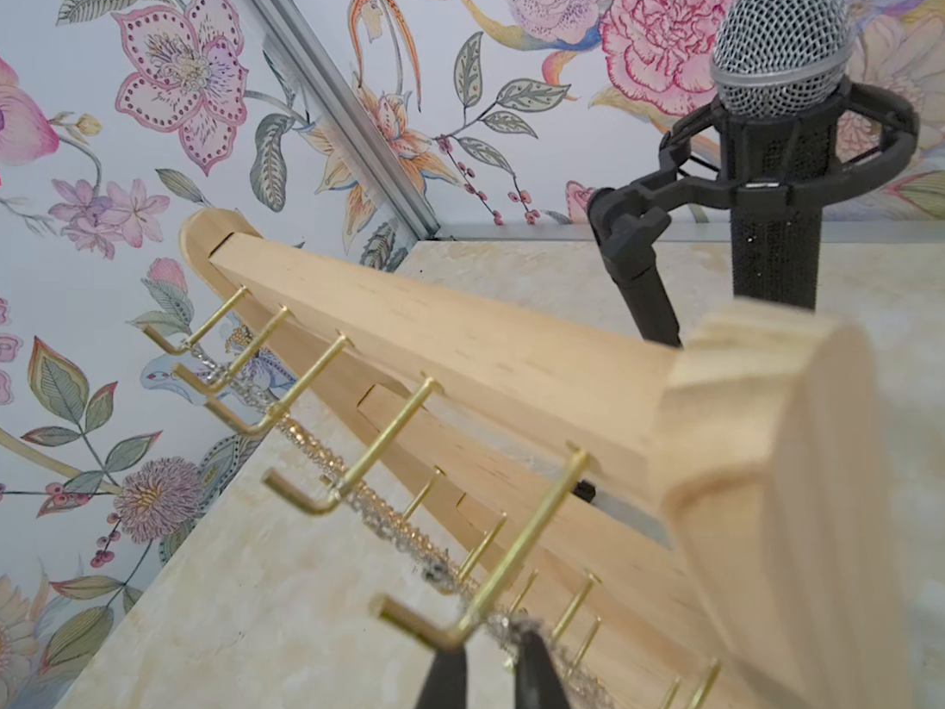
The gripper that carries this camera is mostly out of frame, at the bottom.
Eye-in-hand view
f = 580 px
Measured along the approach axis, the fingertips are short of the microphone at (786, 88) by 17.5 centimeters.
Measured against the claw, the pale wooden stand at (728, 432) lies right.
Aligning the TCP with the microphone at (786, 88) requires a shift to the right.
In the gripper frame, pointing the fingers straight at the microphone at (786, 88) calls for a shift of 11.1 centimeters right and 7.1 centimeters up.
